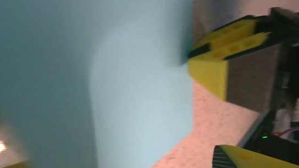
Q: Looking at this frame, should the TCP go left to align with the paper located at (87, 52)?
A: Yep
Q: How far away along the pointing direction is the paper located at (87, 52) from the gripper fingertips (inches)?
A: 1.8
